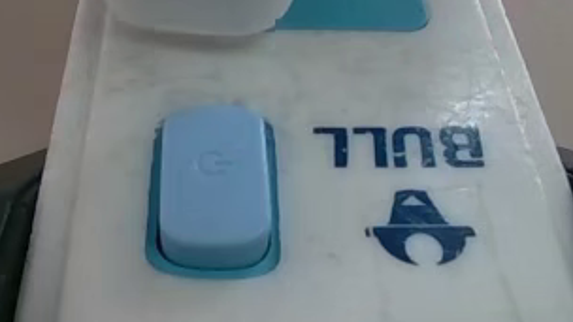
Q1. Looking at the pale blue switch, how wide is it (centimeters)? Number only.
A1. 1.1

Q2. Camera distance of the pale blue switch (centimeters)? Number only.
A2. 7.7

